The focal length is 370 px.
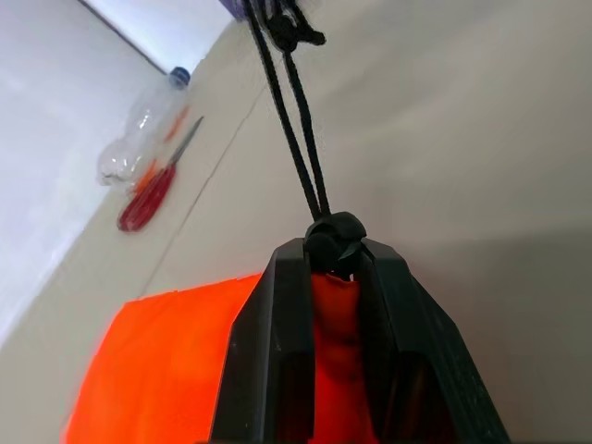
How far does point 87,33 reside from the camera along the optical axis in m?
0.771

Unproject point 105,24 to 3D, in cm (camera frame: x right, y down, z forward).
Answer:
(-42.2, -44.6, 80.3)

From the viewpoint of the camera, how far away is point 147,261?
0.320 meters

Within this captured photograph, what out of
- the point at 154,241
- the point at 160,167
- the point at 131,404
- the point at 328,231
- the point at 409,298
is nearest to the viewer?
the point at 409,298

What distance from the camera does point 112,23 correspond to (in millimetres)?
811

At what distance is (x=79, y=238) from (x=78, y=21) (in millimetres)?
489

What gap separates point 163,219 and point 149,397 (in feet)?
0.762

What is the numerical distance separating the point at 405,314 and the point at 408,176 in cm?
9.2

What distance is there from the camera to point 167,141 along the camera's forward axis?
523 mm

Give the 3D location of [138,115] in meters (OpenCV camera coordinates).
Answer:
(-0.212, -0.147, 0.489)

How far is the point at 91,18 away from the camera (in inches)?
30.44

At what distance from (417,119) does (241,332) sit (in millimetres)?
134

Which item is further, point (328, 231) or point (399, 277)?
point (328, 231)

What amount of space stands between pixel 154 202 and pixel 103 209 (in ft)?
0.813

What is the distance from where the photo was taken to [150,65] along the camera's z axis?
2.880 feet

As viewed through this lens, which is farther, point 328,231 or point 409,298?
point 328,231

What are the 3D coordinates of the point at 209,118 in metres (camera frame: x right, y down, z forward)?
(-0.104, -0.128, 0.441)

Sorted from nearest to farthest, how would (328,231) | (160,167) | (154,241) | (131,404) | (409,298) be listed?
(409,298)
(328,231)
(131,404)
(154,241)
(160,167)

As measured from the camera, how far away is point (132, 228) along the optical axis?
39.8 centimetres

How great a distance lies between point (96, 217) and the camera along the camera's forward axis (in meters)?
0.576

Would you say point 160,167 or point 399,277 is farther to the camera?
point 160,167

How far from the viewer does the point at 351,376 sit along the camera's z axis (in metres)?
0.076

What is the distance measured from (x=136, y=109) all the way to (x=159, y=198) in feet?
0.595
